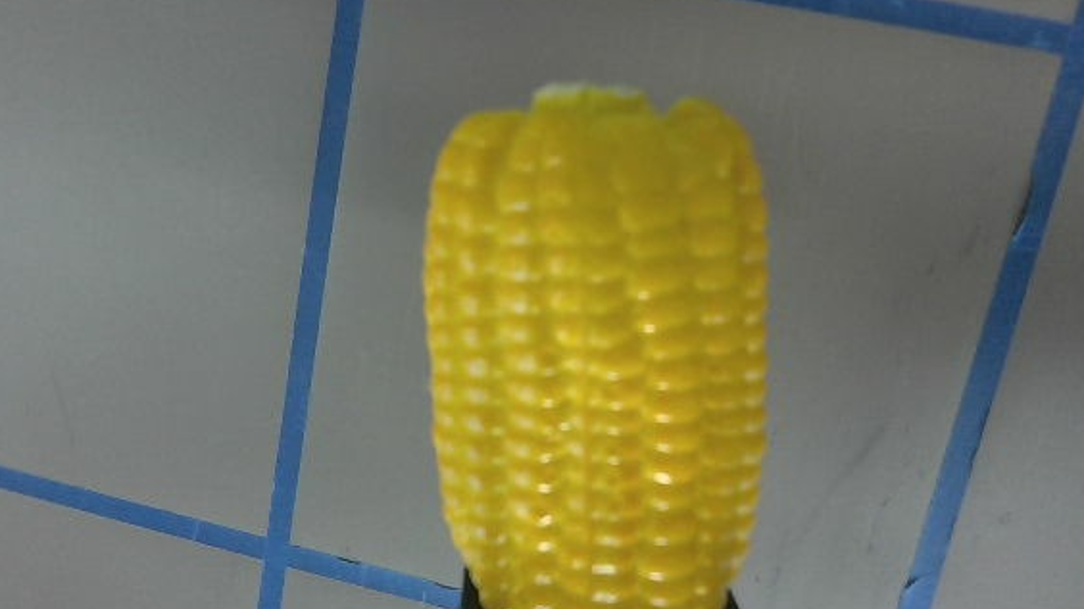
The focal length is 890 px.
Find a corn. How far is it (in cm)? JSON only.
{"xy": [598, 227], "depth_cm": 11.5}
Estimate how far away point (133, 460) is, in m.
0.356
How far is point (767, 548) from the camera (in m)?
0.319
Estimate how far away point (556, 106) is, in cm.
12.4
